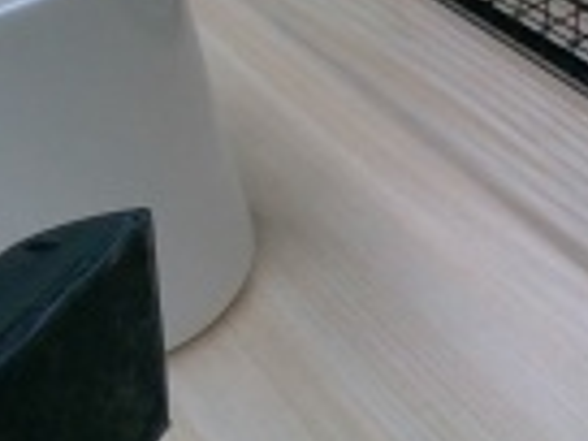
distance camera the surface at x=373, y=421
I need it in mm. Along the camera's viewing axis, the surface at x=373, y=421 is 217 mm out.
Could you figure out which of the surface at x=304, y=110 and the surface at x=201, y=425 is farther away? Of the surface at x=304, y=110 and the surface at x=201, y=425, the camera is farther from the surface at x=304, y=110.
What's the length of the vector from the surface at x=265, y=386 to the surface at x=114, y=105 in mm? A straight line from the surface at x=265, y=386 to the surface at x=114, y=105 would be 78 mm long.
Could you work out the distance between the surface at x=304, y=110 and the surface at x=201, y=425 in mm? The estimated distance from the surface at x=201, y=425 to the surface at x=304, y=110 is 115 mm.
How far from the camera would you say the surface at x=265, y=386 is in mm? The surface at x=265, y=386 has a depth from the camera of 230 mm.
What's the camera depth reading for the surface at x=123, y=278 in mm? The estimated depth of the surface at x=123, y=278 from the camera is 88 mm.
